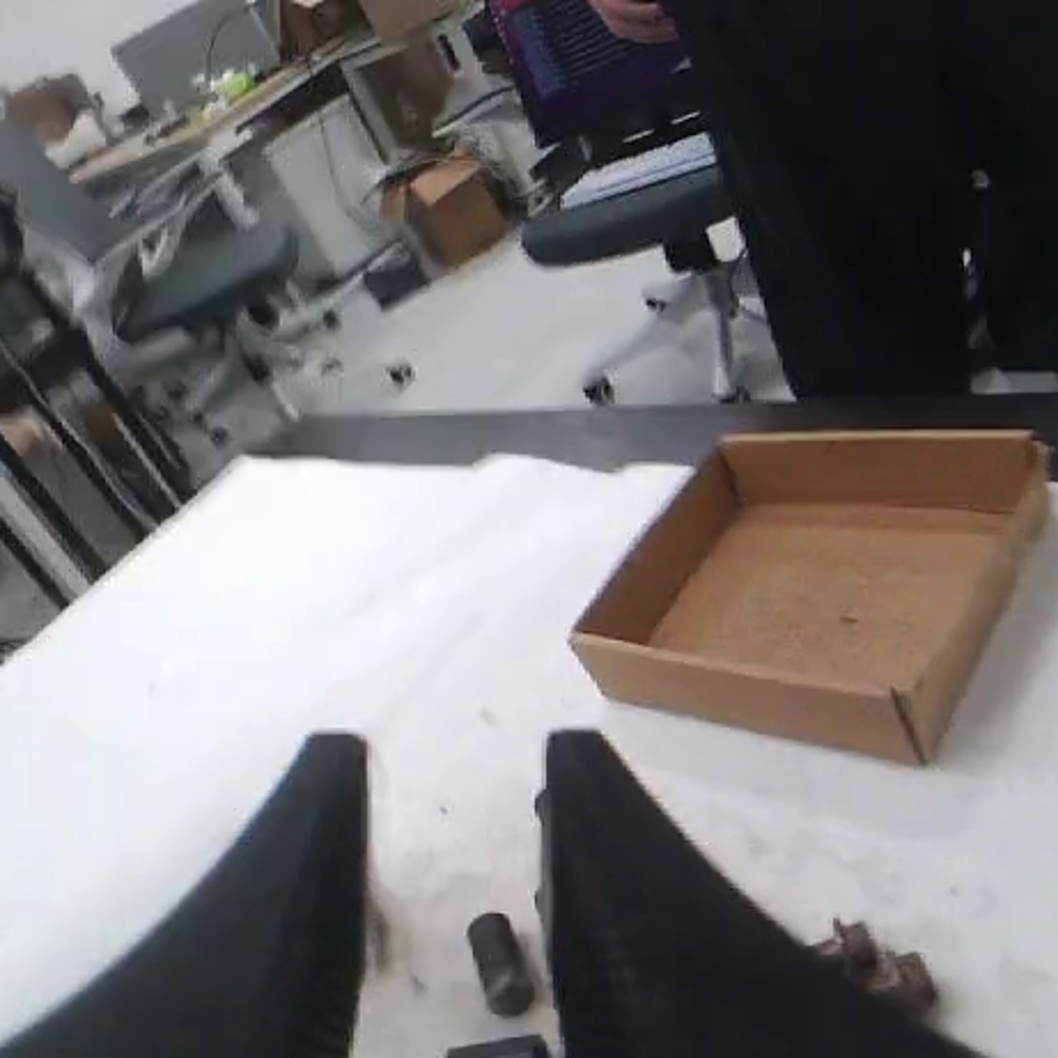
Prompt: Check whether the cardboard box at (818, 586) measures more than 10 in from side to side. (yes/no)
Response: no

